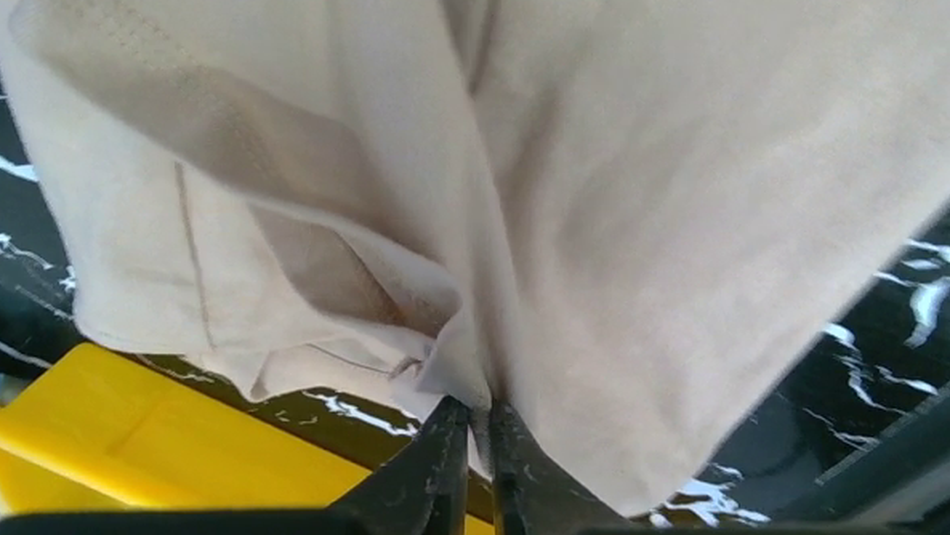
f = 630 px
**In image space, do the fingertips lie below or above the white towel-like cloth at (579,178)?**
Below.

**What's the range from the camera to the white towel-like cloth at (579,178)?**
6.2 in.

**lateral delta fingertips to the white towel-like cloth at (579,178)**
Right: 0.9 in.

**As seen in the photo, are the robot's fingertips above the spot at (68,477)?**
Yes.

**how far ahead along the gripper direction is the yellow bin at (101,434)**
2.1 in.

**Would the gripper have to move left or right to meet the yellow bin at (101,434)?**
Left.

